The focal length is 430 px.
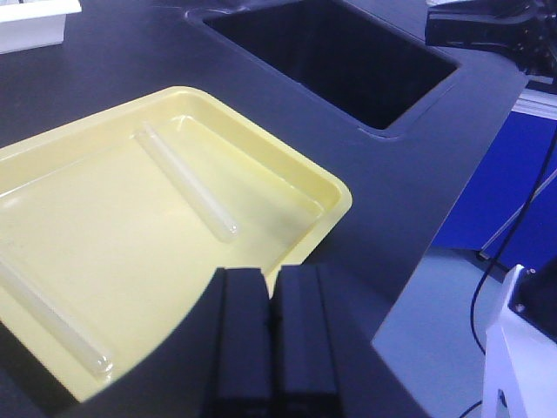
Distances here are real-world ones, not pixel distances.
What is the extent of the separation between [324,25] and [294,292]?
1138mm

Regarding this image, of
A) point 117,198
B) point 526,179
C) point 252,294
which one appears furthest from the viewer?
point 526,179

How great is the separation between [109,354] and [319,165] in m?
0.338

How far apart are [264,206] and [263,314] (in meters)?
0.369

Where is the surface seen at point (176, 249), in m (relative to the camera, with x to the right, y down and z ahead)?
(-0.085, 0.054, 0.391)

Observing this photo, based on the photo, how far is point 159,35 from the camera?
69.1 cm

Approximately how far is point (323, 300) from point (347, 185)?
1.461ft

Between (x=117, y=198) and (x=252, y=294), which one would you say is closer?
(x=252, y=294)

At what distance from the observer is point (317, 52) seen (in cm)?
118.6

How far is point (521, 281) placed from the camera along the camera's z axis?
0.491 metres

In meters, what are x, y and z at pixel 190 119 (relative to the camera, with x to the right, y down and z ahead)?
(-0.100, -0.089, 0.542)

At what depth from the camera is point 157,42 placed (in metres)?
0.672

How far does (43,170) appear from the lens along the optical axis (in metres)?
0.404

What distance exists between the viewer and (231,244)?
0.414 m

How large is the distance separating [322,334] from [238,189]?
0.388 m

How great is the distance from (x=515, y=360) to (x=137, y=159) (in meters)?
0.437

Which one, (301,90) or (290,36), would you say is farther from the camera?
(290,36)

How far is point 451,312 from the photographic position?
4.800 feet

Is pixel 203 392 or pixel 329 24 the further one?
pixel 329 24

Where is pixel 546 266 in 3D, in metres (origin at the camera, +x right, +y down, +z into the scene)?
(0.303, 0.084, 0.473)

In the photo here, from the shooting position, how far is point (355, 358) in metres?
0.082

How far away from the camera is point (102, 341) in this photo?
0.312 metres

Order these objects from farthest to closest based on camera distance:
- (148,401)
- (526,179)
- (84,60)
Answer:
1. (526,179)
2. (84,60)
3. (148,401)
